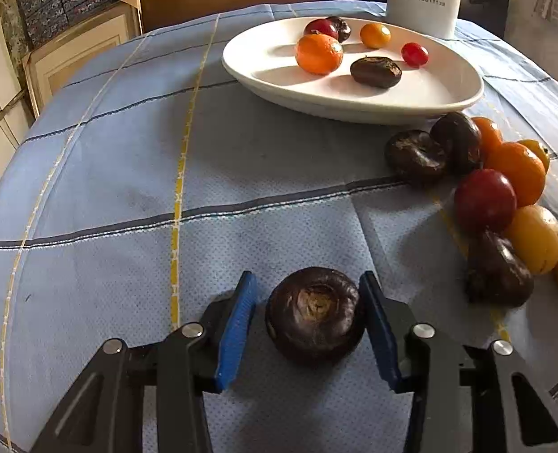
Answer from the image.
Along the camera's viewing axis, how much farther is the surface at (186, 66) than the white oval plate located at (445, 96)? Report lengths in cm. approximately 9.4 cm
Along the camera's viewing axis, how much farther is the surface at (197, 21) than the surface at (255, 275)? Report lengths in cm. approximately 31.4 cm
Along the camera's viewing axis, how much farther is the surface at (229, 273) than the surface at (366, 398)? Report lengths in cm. approximately 4.1 cm
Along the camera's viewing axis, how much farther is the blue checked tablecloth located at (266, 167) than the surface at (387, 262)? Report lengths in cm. approximately 4.5 cm
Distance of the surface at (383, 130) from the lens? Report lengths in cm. approximately 19.0 cm
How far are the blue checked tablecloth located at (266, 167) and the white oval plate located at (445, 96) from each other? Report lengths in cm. approximately 18.6 cm
